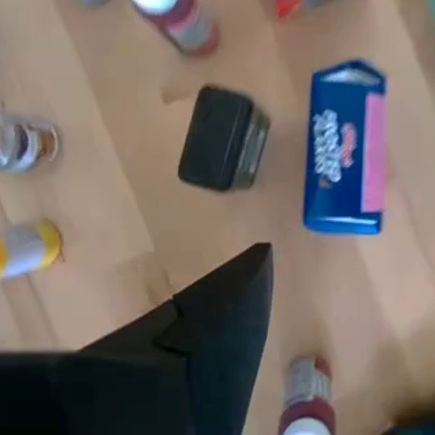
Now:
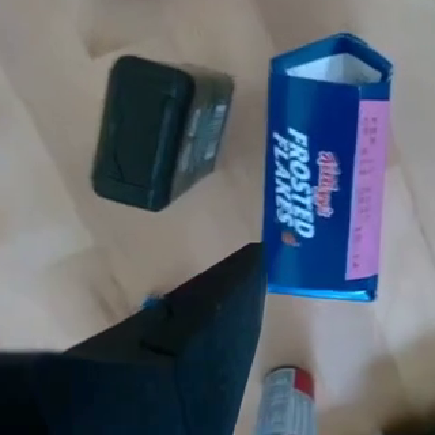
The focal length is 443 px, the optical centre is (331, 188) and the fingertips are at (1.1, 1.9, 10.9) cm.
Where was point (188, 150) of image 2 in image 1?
[243, 154]
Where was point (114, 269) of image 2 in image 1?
[167, 269]
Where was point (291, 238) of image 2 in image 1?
[325, 183]
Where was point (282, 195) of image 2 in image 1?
[318, 155]
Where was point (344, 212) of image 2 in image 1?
[360, 163]
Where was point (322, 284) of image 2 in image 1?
[345, 213]
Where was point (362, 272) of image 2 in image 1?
[371, 206]
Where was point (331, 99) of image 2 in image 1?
[349, 93]
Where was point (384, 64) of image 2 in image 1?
[382, 74]
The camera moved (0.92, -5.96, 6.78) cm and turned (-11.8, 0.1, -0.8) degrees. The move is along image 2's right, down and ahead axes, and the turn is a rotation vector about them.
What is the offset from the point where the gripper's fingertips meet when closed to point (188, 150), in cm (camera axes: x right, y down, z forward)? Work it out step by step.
In image 1: (243, 154)
Lens distortion: small
Corrected for the turn = (243, 154) rotated by (11.8, -0.1, 0.8) degrees = (240, 58)
Disparity in y = 58 - 150 = -92 px
Pixels from centre = 58 - 188 = -130 px
Depth = (focal length × move down - pixels from centre × move ahead) / disparity = (443 × (-5.96) - (-130) × 6.78) / (-92) = (-2640.28 - (-881.4)) / (-92) = -1758.88 / (-92) = 19.1 cm
Right of the camera = (x - centre x) × depth / focal length = (188 - 331) × 19.1 / 443 = -6.2 cm
Down from the camera = (y - centre y) × depth / focal length = (150 - 188) × 19.1 / 443 = -1.6 cm
From the fingertips = (right, down, depth) - fingertips = (-6.2, -1.6, 19.1) - (1.1, 1.9, 10.9) = (-7.3, -3.5, 8.2) cm
Between the fingers? no
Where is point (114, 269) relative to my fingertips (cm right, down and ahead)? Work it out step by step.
In image 1: (167, 269)
Lens distortion: small
Corrected for the turn = (167, 269) rotated by (11.8, -0.1, 0.8) degrees = (168, 175)
Disparity in y = 175 - 269 = -94 px
Pixels from centre = 175 - 188 = -13 px
Depth = (focal length × move down - pixels from centre × move ahead) / disparity = (443 × (-5.96) - (-13) × 6.78) / (-94) = (-2640.28 - (-88.14)) / (-94) = -2552.14 / (-94) = 27.2 cm
Right of the camera = (x - centre x) × depth / focal length = (114 - 331) × 27.2 / 443 = -13.3 cm
Down from the camera = (y - centre y) × depth / focal length = (269 - 188) × 27.2 / 443 = 5.0 cm
From the fingertips = (right, down, depth) - fingertips = (-13.3, 5.0, 27.2) - (1.1, 1.9, 10.9) = (-14.4, 3.1, 16.3) cm
Between the fingers? no
